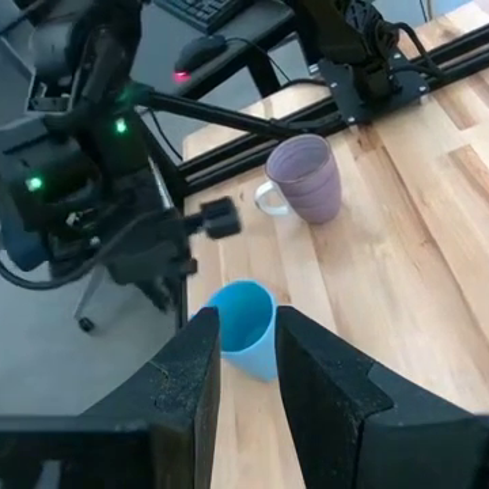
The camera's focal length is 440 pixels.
* **depth reading for the handle at 272,209 (millimeters):** 600
* **the light purple mug at 302,170 width (real) (millimeters):** 92
